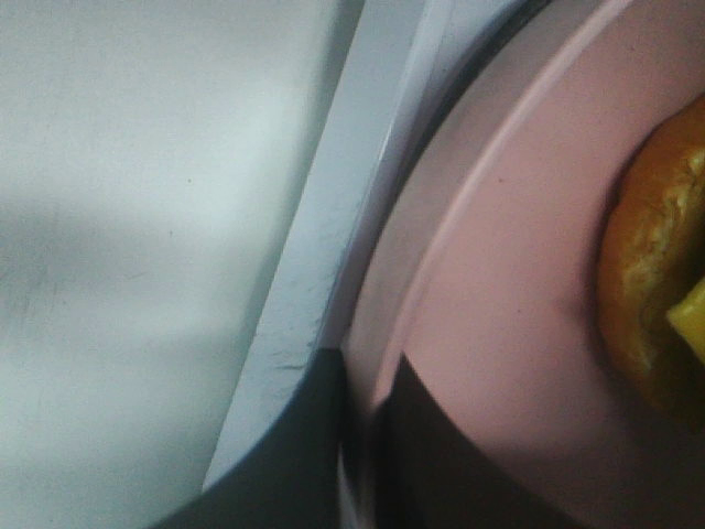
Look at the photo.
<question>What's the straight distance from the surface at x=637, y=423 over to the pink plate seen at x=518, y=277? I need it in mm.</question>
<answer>65 mm</answer>
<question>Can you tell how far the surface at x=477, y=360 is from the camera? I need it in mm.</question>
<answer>129 mm</answer>
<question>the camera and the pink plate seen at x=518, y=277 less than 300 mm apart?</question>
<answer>Yep</answer>
